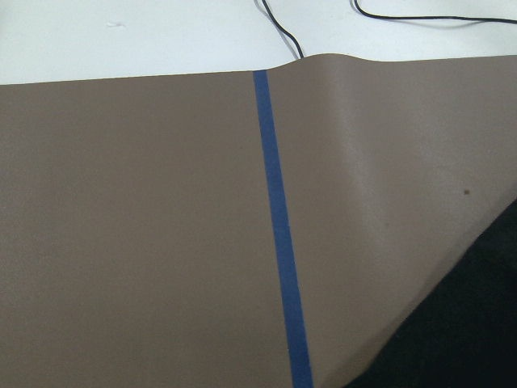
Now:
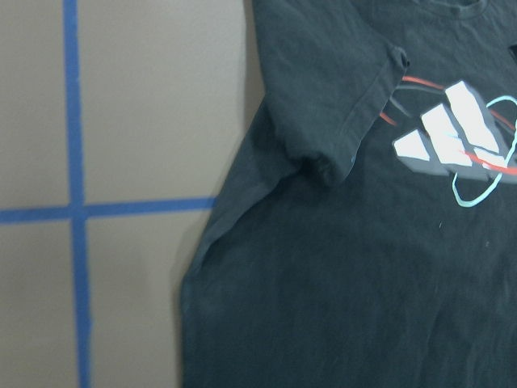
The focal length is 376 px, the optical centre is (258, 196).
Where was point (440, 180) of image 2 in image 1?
out of view
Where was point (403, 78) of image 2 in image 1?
out of view
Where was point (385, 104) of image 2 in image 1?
out of view
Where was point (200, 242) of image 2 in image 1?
out of view
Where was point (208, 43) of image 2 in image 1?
out of view
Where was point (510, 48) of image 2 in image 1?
out of view
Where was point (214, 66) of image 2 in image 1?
out of view
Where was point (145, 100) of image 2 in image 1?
out of view
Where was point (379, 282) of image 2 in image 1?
out of view
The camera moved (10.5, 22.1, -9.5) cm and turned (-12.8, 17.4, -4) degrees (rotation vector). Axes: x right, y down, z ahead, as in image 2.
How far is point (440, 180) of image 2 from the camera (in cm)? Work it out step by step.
In image 1: out of view, so can't triangulate
Estimated depth ≈ 35.5 cm
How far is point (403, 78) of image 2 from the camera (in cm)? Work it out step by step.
In image 1: out of view, so can't triangulate
Estimated depth ≈ 37.8 cm
